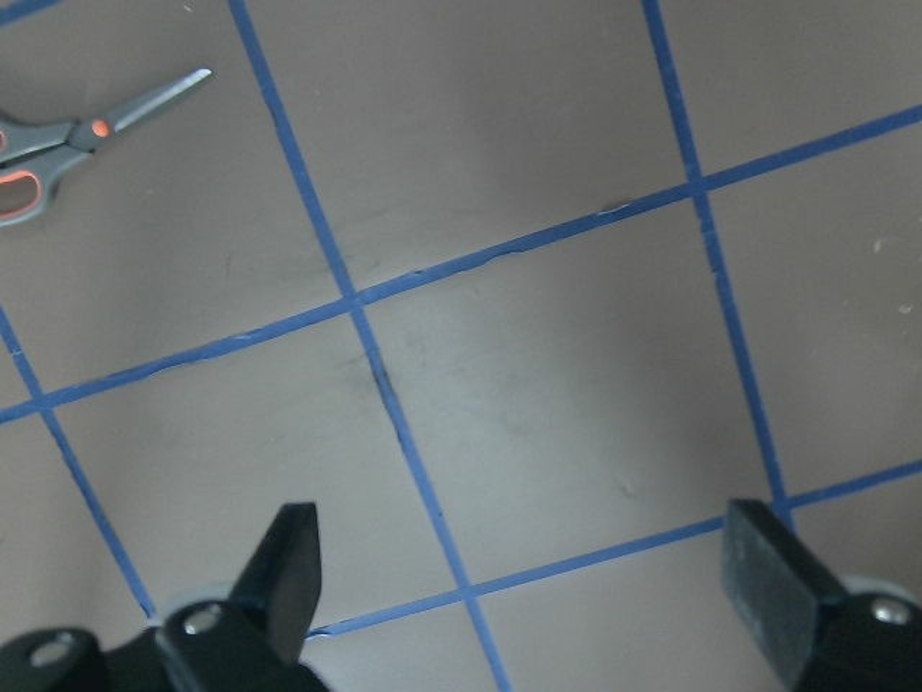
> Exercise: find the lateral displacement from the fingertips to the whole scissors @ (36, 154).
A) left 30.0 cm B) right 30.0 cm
A) left 30.0 cm
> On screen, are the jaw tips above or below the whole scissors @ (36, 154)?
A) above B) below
B) below
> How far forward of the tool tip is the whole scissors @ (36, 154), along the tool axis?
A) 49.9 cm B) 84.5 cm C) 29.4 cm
C) 29.4 cm
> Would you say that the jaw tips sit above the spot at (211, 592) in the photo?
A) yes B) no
A) yes
